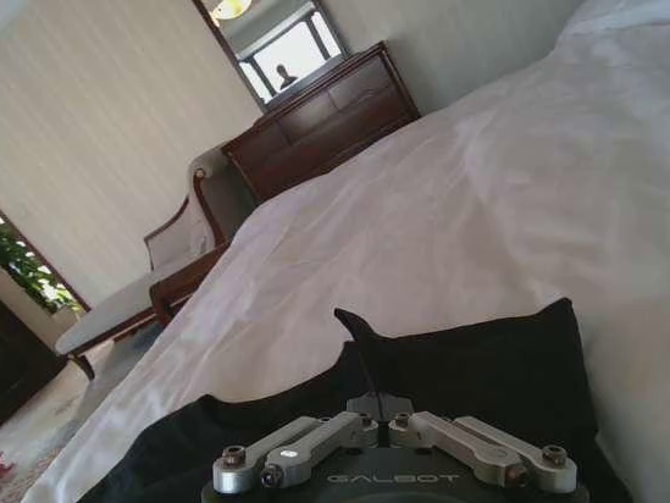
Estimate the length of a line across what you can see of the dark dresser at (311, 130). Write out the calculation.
Actual span: about 112.0 cm
Edge pixels: (241, 172), (399, 78)
Span in the image = sqrt((399 - 241)^2 + (172 - 78)^2) = 184 px
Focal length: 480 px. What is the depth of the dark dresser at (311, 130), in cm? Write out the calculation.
Distance = focal length * actual span / span in the image = 480 * 112.0 / 184 = 292.2 cm
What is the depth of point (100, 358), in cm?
407.8
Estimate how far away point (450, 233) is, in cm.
55.1
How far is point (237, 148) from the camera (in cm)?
296.1
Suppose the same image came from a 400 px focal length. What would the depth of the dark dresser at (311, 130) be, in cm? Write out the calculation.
Distance = focal length * actual span / span in the image = 400 * 112.0 / 184 = 243.5 cm
